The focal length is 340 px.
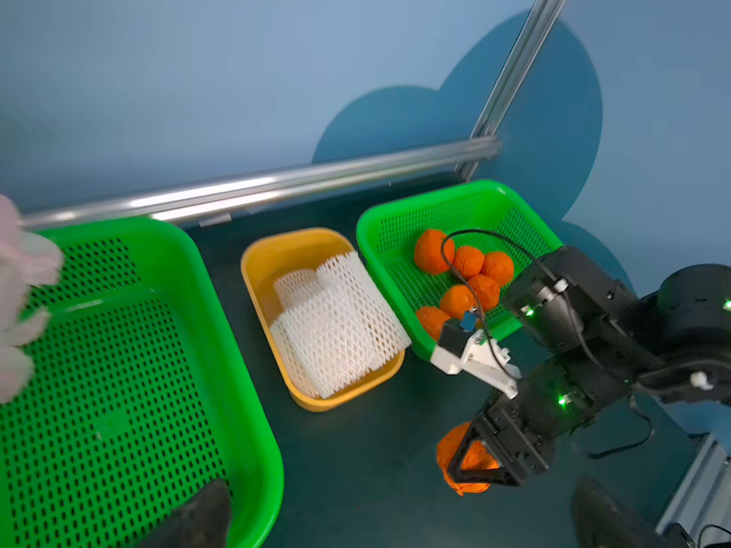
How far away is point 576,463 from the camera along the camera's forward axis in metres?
0.478

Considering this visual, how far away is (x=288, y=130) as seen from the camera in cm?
55.4

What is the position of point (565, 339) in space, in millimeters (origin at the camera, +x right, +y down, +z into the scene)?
(156, 48, 249)

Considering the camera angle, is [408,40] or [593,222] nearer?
[408,40]

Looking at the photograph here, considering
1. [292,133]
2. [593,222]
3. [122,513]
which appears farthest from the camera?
[593,222]

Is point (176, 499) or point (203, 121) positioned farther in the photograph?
point (203, 121)

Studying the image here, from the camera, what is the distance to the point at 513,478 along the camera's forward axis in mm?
285

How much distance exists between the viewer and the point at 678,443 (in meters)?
0.531

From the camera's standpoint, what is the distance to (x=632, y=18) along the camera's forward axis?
48.9 cm

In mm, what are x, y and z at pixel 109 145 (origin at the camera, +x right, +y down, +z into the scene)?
(-308, -147, 457)

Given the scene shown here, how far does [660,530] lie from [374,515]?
16.91 inches

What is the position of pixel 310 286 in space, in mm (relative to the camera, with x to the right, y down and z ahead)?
(-69, 17, 459)

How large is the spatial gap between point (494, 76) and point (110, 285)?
2.357ft

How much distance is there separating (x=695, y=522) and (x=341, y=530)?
0.541 m

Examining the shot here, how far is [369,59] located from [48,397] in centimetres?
55.7

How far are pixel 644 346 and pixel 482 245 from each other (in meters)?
0.452

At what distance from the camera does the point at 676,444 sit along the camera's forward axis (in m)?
0.529

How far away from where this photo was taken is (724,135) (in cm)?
43.1

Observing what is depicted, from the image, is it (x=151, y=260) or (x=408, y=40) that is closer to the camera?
(x=151, y=260)

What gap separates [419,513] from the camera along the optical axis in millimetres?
407

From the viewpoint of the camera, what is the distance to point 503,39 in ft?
2.006

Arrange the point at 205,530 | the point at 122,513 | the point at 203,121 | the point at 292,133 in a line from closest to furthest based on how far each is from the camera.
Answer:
1. the point at 205,530
2. the point at 122,513
3. the point at 203,121
4. the point at 292,133

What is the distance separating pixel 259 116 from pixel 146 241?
0.727 feet
